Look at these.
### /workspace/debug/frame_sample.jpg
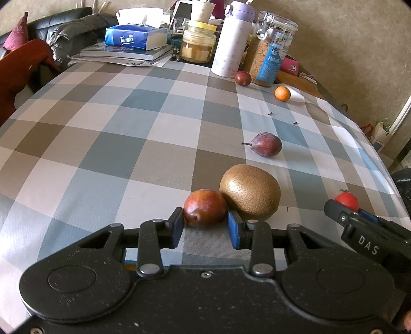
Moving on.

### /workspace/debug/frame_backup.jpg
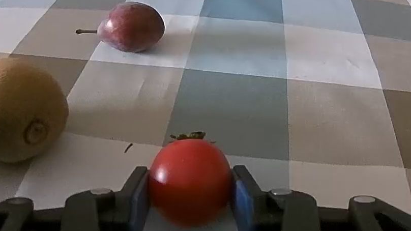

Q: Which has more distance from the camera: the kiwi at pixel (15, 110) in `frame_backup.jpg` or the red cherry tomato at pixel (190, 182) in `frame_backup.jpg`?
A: The kiwi.
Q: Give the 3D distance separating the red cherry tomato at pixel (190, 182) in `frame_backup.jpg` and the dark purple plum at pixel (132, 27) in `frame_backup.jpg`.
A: Approx. 13.5cm.
